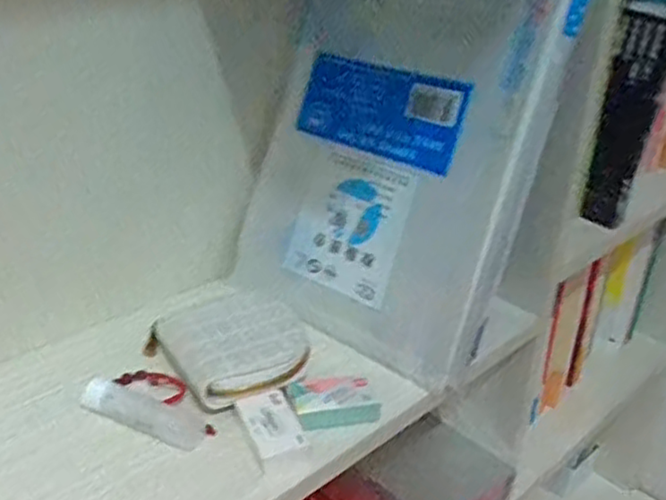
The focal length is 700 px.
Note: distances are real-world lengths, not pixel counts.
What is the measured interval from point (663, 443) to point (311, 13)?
802 millimetres

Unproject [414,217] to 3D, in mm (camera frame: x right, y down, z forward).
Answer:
(57, -23, 493)

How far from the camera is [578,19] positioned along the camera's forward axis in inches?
16.36

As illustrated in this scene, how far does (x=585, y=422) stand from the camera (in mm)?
1012

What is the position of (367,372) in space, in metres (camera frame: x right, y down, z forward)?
(0.025, 0.089, 0.515)

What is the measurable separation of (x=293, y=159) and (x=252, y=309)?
126mm

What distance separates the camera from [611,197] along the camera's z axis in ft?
1.99

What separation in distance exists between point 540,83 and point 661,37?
148 millimetres

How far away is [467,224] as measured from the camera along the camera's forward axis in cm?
46.2

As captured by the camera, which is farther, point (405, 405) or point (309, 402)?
point (405, 405)

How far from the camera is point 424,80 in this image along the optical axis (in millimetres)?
488

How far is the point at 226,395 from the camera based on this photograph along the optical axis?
441 mm

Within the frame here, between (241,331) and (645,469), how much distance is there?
792 millimetres

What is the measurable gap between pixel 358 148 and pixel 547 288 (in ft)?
0.81

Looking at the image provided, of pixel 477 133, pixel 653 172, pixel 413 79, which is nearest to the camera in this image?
pixel 477 133

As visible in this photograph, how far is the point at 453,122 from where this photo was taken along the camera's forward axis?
46.6cm

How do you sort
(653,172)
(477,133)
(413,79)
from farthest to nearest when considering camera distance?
(653,172) > (413,79) > (477,133)

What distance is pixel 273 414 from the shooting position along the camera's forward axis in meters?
0.43

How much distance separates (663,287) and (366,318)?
0.49m

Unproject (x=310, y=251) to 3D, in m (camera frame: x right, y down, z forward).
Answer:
(-0.018, 0.001, 0.546)

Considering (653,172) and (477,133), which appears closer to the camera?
(477,133)

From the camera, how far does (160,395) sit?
46.8cm

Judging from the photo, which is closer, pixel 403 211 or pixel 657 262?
pixel 403 211
